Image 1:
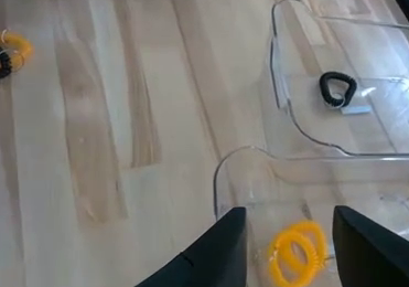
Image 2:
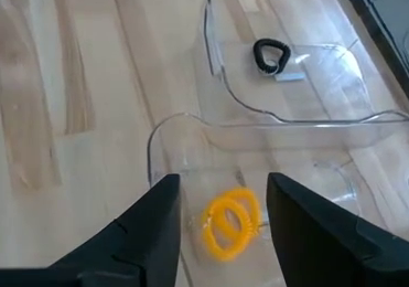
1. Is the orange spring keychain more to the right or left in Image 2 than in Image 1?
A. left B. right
A. left
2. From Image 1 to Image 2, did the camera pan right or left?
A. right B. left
A. right
